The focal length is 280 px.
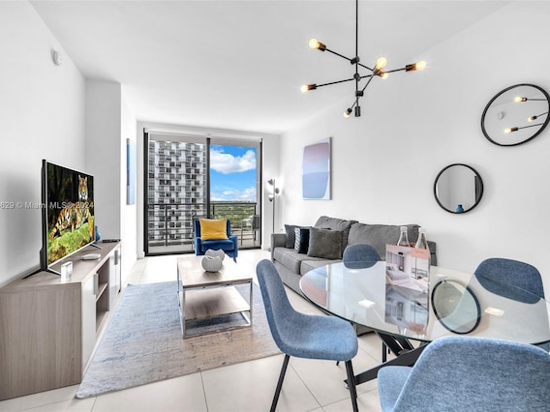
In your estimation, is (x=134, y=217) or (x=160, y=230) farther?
(x=160, y=230)

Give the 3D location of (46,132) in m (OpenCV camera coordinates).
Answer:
(-1.99, -0.64, 2.48)

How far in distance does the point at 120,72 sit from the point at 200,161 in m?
2.88

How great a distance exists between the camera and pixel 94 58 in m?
3.04

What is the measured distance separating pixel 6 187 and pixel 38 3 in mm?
1472

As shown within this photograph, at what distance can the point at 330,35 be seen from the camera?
254cm

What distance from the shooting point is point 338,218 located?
171 inches

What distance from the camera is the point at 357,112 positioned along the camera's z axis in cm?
201

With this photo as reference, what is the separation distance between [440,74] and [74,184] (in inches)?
140

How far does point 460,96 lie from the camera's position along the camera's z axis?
2540 millimetres

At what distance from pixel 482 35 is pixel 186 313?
140 inches

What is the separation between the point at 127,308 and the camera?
3.06 metres

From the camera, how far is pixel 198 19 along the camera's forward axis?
2.38 m

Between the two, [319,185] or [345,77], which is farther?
[319,185]

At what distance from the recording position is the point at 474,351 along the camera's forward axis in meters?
0.68

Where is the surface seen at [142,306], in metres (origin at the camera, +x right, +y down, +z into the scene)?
(-1.46, 1.11, 3.12)

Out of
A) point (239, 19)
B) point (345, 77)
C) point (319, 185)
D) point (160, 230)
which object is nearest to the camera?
point (239, 19)

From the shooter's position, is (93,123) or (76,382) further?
(93,123)

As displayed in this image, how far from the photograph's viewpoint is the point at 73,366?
6.02 ft

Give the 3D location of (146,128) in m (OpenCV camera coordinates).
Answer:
(-2.56, -1.56, 5.63)

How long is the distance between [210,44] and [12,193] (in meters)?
2.07

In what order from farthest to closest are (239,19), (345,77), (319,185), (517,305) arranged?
(319,185)
(345,77)
(239,19)
(517,305)

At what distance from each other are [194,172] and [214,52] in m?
3.57
